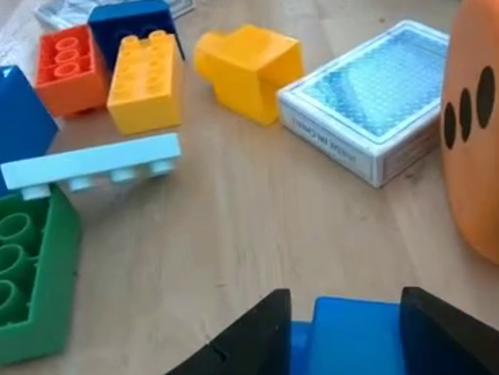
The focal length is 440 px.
Is the yellow brick at [248, 58]'s center x pixel coordinate less than the green brick at [4, 321]'s? Answer: no
Which would a vertical shutter slit moving right-to-left across the frame expose first, the yellow brick at [248, 58] or the green brick at [4, 321]? Answer: the yellow brick
Reading the picture downward from its upper edge, which comes last, the yellow brick at [248, 58] or the green brick at [4, 321]? Answer: the green brick
Suppose the image is a map with north at the top. Is the green brick at [4, 321] north of the yellow brick at [248, 58]? Answer: no
